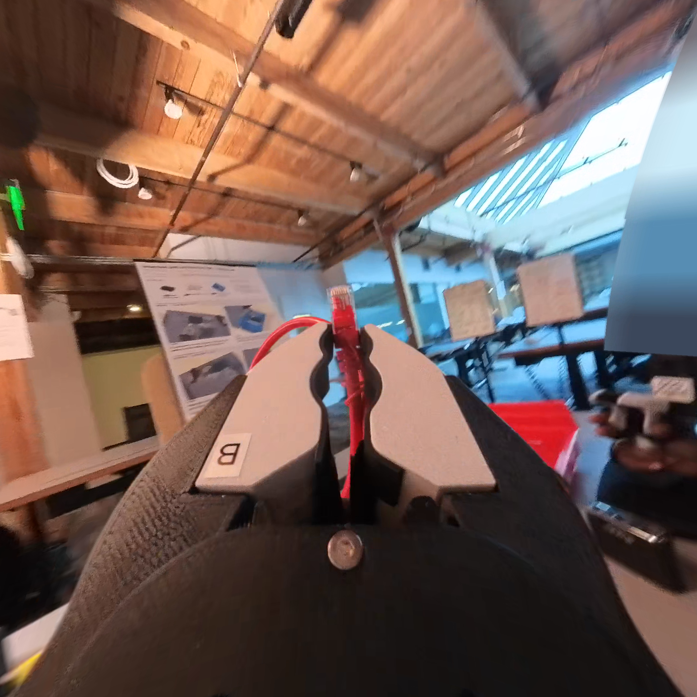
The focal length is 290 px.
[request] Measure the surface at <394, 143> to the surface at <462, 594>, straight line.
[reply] About 13.8 ft
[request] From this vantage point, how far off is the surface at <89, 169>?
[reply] About 9.9 ft
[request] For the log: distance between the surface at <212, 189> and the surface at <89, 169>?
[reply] About 4.0 ft
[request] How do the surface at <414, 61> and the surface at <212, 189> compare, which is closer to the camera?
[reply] The surface at <414, 61>
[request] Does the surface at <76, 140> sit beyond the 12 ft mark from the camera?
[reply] No
